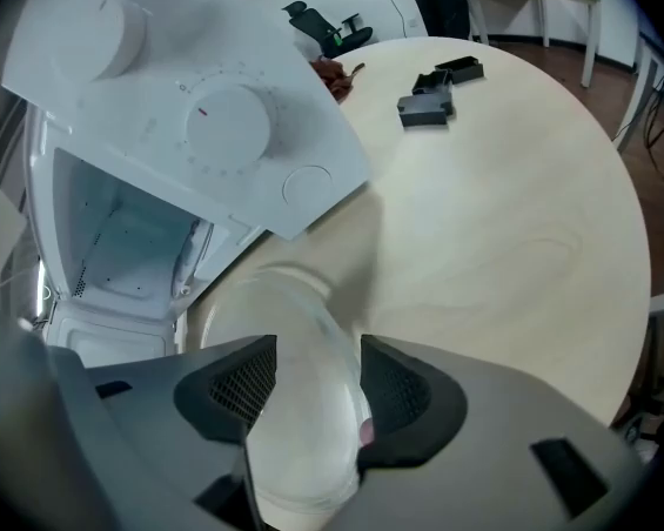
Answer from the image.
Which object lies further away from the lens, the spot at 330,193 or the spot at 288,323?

The spot at 288,323

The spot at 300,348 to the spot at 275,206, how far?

About 4.7 in

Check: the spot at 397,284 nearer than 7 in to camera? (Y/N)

Y

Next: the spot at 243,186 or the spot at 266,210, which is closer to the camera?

The spot at 243,186

